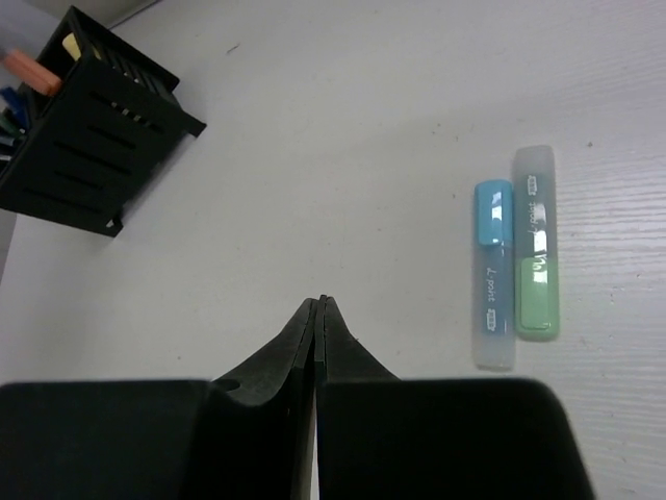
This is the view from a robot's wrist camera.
What is the depth value of the light blue highlighter at (494,273)? (Unit: cm) Number only.
=> 25.0
If you measured from the camera, would the green highlighter at (536,255) or the organizer at (92,141) be closer?
=> green highlighter
What's the z-distance of the yellow highlighter at (70,45) from the camera? (Unit: cm) Number only.
=> 39.6
distance camera the spot at (408,135)
(Unit: cm) Number only.
=> 31.8
For this image, determine the depth of the spot at (340,59). (Unit: cm) Number only.
=> 37.4
